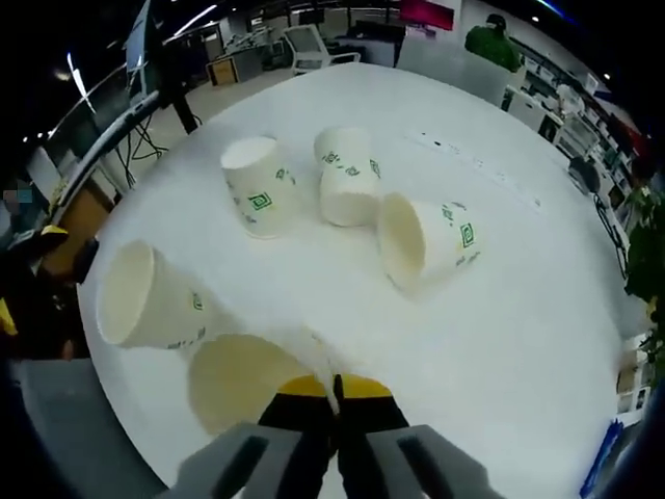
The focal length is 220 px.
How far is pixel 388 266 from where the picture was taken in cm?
18.6

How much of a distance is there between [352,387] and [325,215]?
5.91 inches

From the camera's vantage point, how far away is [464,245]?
0.138 metres

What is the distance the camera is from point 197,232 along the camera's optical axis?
0.220 meters

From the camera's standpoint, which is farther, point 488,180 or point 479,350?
point 488,180

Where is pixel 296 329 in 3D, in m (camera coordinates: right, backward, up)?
(-0.029, -0.168, -0.051)

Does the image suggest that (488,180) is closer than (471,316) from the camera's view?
No

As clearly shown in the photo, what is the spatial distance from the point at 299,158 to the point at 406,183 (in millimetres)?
145

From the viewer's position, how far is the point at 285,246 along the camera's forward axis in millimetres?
204

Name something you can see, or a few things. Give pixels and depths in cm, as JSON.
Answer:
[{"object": "cup", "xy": [151, 298], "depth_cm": 8.5}]

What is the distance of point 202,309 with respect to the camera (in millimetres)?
153

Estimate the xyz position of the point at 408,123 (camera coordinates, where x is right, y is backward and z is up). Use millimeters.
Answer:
(138, -319, 260)

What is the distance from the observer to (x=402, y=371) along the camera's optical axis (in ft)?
0.490

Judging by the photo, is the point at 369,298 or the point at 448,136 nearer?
the point at 369,298

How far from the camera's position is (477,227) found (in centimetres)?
14.2

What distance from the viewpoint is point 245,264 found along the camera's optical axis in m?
0.197

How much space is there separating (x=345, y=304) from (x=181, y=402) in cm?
18.4

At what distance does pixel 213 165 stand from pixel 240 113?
21.7 centimetres
